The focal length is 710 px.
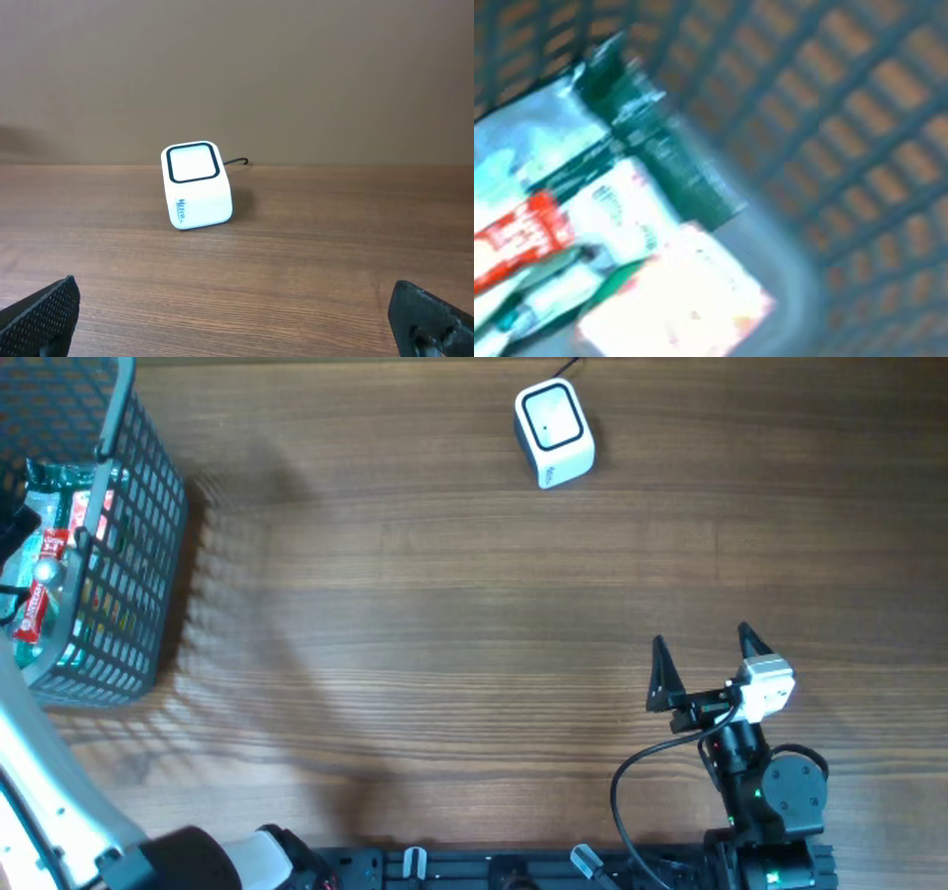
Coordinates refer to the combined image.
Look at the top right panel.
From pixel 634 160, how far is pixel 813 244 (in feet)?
0.389

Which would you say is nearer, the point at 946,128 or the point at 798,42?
the point at 946,128

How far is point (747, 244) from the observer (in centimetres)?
45.5

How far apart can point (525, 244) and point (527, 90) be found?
114mm

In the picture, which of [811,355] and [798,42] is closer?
[798,42]

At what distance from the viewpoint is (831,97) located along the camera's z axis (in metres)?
0.391

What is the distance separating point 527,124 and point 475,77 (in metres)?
0.055

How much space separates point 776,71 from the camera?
0.407m

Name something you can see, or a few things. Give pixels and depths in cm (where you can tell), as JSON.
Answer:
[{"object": "grey mesh basket", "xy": [889, 45]}, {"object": "green packet", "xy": [494, 196], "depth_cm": 37.7}, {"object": "pale blurred pack", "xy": [682, 320], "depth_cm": 30.6}]

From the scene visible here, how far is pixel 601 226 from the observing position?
0.416 m

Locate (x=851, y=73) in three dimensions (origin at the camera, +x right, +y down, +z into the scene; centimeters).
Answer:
(6.4, -5.0, 37.7)

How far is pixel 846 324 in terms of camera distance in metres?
0.414

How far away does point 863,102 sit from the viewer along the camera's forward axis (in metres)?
0.380

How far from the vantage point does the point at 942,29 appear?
336 millimetres

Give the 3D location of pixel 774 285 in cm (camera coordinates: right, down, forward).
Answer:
(3.6, 6.5, 44.7)

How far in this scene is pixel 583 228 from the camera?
16.18 inches

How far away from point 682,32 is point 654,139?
0.220 feet
